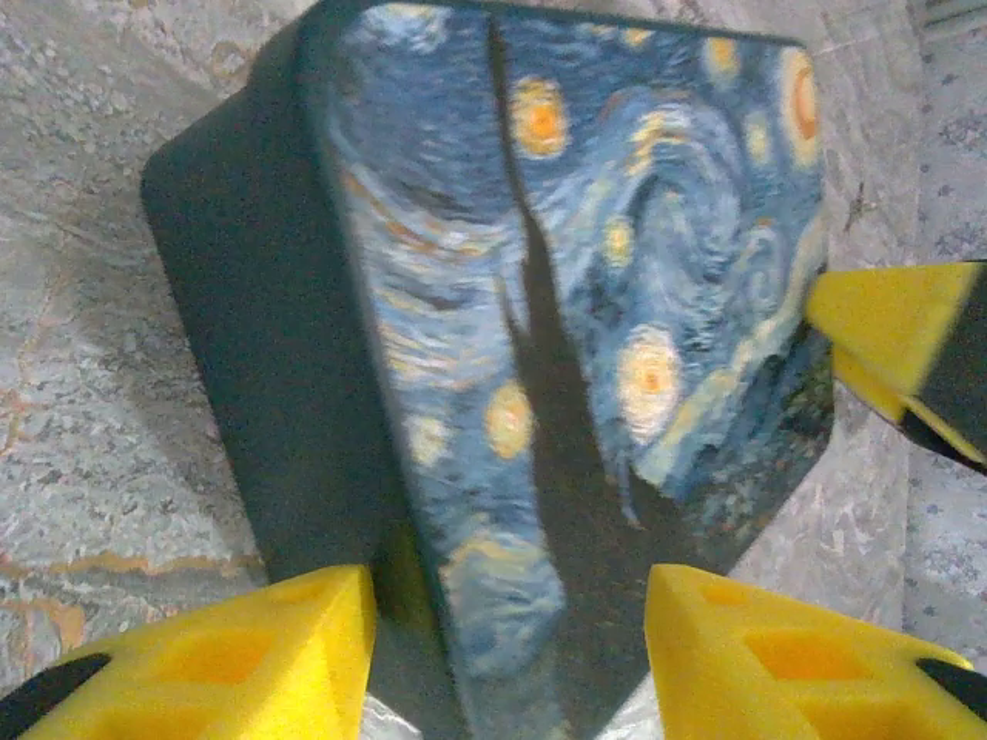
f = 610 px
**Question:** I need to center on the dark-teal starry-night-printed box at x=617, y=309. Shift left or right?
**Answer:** Right.

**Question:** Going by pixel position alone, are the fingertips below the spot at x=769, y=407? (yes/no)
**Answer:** Yes.

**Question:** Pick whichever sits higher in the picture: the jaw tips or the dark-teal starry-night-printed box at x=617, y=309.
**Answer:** The dark-teal starry-night-printed box at x=617, y=309.

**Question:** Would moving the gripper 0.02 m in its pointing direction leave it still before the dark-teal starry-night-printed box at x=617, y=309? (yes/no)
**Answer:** Yes.

